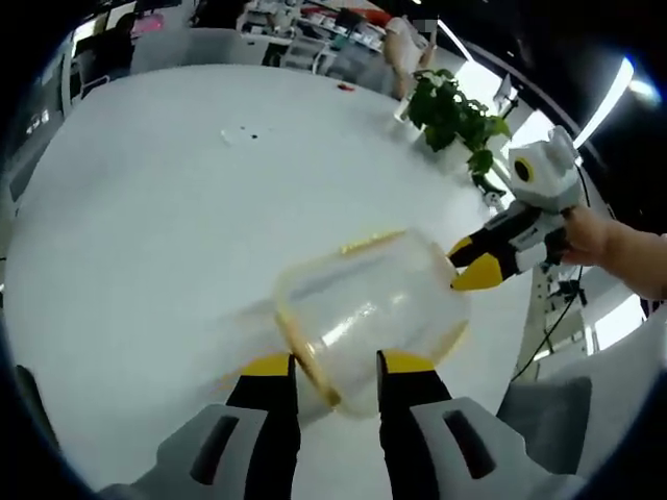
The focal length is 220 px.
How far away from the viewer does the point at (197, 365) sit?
Approx. 134 millimeters
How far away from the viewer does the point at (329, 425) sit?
Approx. 149 millimeters
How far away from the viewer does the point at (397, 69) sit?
Approx. 973 millimeters
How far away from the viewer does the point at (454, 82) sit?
Approx. 473 millimeters
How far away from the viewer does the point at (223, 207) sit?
Approx. 225 millimeters
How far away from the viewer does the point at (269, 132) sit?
Approx. 342 millimeters
